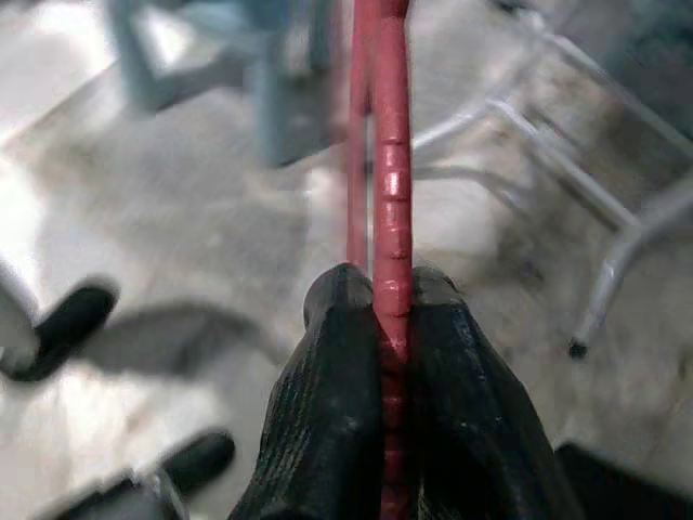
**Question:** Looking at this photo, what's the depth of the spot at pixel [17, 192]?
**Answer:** 73 cm

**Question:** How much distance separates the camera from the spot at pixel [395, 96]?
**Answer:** 7 cm

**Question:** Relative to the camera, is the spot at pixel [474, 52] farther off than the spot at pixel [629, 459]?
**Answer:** yes

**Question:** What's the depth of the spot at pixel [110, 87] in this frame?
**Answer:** 83 cm

